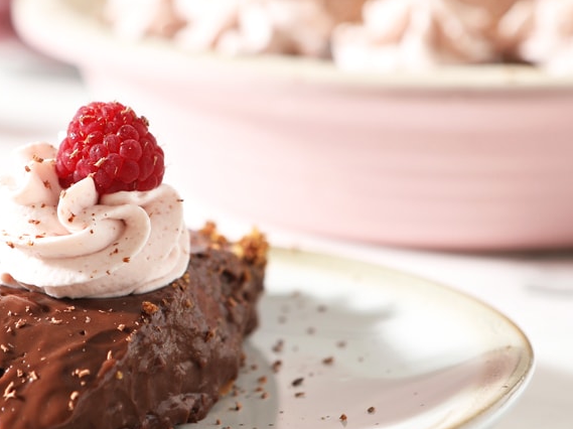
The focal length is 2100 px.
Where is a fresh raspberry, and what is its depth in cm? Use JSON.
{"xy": [109, 150], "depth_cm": 44.5}
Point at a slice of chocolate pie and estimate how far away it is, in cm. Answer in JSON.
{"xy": [85, 306], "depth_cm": 43.6}
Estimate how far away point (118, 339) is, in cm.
42.5
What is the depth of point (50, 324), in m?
0.426
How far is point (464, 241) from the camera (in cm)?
59.0
